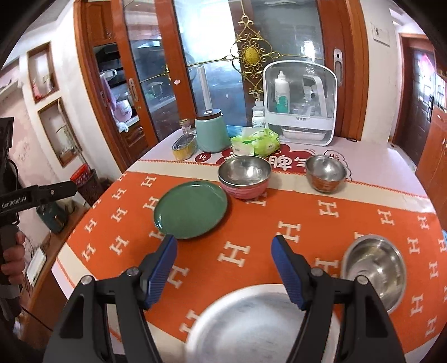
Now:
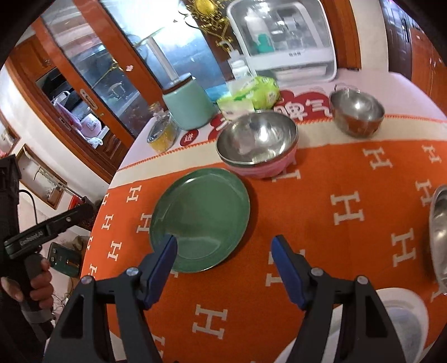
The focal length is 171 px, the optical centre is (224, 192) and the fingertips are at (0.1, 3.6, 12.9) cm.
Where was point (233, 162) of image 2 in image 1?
[224, 181]
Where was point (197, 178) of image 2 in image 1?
[198, 185]
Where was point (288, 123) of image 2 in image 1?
[267, 168]
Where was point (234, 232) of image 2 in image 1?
[208, 223]
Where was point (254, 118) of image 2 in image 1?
[247, 159]
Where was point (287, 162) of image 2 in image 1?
[259, 193]
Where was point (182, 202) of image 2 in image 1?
[181, 197]
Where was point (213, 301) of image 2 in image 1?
[181, 261]
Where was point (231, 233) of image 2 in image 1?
[206, 223]
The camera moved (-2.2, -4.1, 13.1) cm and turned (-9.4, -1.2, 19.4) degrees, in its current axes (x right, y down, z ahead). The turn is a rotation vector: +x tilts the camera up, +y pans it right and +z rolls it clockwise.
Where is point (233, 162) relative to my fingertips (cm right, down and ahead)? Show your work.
In image 1: (224, 181)
Lens distortion: small
Corrected for the turn = (224, 181) rotated by (9.4, 1.2, -19.4) degrees = (219, 153)
Shift in x = 219 − 233 = -14 px
Pixels from centre = 219 − 224 = -5 px
Depth = (focal length × move right − pixels from centre × move ahead) / shift = (171 × (-2.2) − (-5) × 13.1) / (-14) = (-376.2 − (-65.5)) / (-14) = -310.7 / (-14) = 22.2 cm
Right of the camera = (x − centre x) × depth / focal length = (233 − 224) × 22.2 / 171 = 1.2 cm
Down from the camera = (y − centre y) × depth / focal length = (162 − 192) × 22.2 / 171 = -3.9 cm
Offset = (right, down, depth) − fingertips = (1.2, -3.9, 22.2) − (0.1, 3.6, 12.9) = (1.1, -7.5, 9.3) cm
Would the fingertips close on that exact spot? no
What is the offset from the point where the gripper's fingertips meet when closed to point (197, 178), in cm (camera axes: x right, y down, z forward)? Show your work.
In image 1: (198, 185)
Lens distortion: small
Corrected for the turn = (198, 185) rotated by (9.4, 1.2, -19.4) degrees = (196, 166)
Shift in y = 166 − 178 = -12 px
Pixels from centre = 166 − 192 = -26 px
Depth = (focal length × move down − pixels from centre × move ahead) / shift = (171 × (-4.1) − (-26) × 13.1) / (-12) = (-701.1 − (-340.6)) / (-12) = -360.5 / (-12) = 30.0 cm
Right of the camera = (x − centre x) × depth / focal length = (197 − 224) × 30.0 / 171 = -4.7 cm
Down from the camera = (y − centre y) × depth / focal length = (178 − 192) × 30.0 / 171 = -2.5 cm
Offset = (right, down, depth) − fingertips = (-4.7, -2.5, 30.0) − (0.1, 3.6, 12.9) = (-4.8, -6.1, 17.1) cm
Would the fingertips close on that exact spot? no
